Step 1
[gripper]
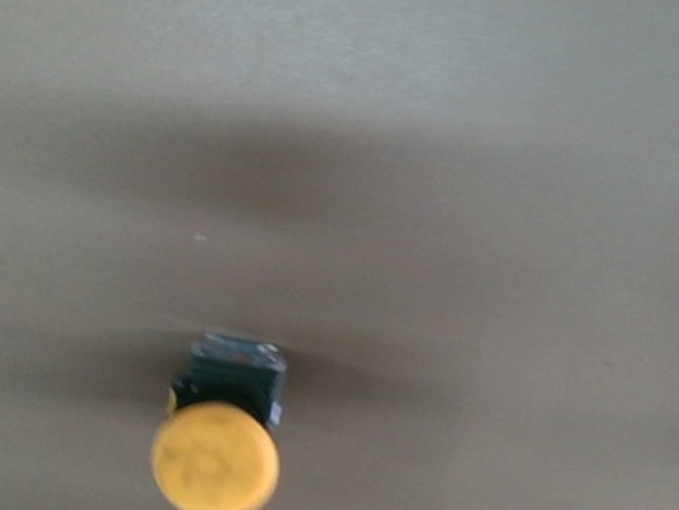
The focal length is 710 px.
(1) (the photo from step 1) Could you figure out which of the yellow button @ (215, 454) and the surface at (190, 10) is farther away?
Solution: Seen from the camera, of the yellow button @ (215, 454) and the surface at (190, 10) the further one is the surface at (190, 10).
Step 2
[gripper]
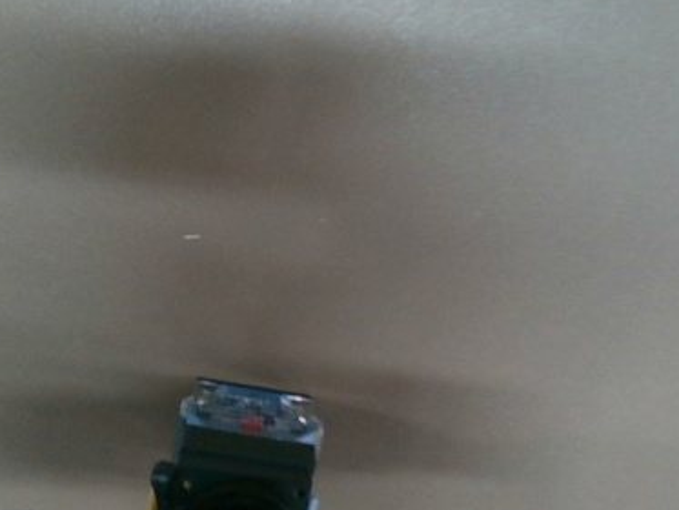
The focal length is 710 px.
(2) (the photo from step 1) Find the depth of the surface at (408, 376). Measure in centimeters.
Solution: The depth of the surface at (408, 376) is 29.3 cm.
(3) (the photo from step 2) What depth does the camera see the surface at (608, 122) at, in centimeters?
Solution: The photo places the surface at (608, 122) at a depth of 17.8 cm.
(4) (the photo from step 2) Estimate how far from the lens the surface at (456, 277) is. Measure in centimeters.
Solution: The camera is separated from the surface at (456, 277) by 18.6 cm.
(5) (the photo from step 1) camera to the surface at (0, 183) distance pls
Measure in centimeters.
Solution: The camera sees the surface at (0, 183) at a depth of 26.3 cm.
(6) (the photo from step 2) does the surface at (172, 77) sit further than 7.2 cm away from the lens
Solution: Yes.
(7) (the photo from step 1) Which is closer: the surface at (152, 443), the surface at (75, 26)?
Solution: Between the surface at (152, 443) and the surface at (75, 26), the one closer to the camera is the surface at (75, 26).
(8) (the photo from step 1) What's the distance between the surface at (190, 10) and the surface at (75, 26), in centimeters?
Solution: The straight-line distance between the surface at (190, 10) and the surface at (75, 26) is 4.2 cm.
